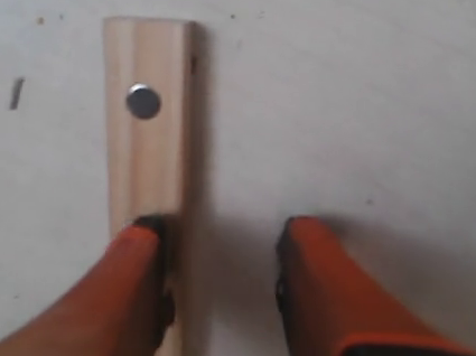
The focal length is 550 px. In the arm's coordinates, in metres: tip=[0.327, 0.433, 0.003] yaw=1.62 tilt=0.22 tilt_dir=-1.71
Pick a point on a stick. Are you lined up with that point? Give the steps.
Stick: at (147, 122)
Spot straight below the gripper: (227, 256)
Gap right in the picture ≈ -0.016 m
Gap up in the picture ≈ 0.031 m
Picture right, in the arm's axes = (cos(yaw), sin(yaw)) = (cos(1.62), sin(1.62)) = (-0.049, 0.999)
Picture up, in the arm's axes = (-sin(yaw), cos(yaw)) = (-0.999, -0.049)
Move = gap right × picture right + gap up × picture up = -0.016 × (-0.049, 0.999) + 0.031 × (-0.999, -0.049) = (-0.030, -0.018) m
Goal = tip + move = (0.327, 0.433) + (-0.030, -0.018) = (0.297, 0.415) m
Length of the move = √((-0.030)² + (-0.018)²) = 0.035 m
Lined up (within 0.02 m)? 0.035 ≥ 0.02, so no
